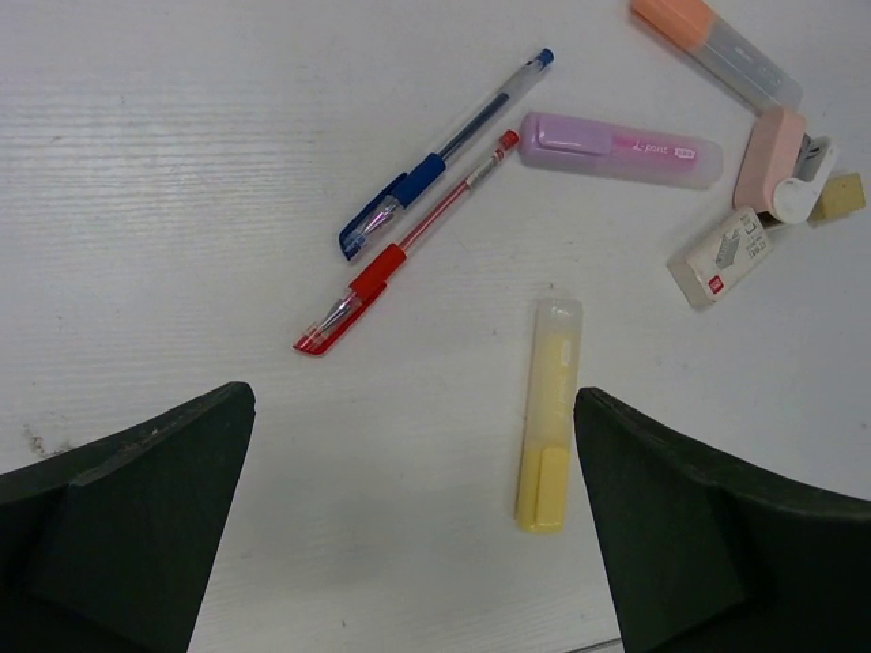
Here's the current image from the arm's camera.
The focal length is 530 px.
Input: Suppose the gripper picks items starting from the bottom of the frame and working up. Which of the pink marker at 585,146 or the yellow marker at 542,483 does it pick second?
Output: the pink marker
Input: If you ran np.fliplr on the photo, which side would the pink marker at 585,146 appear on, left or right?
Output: left
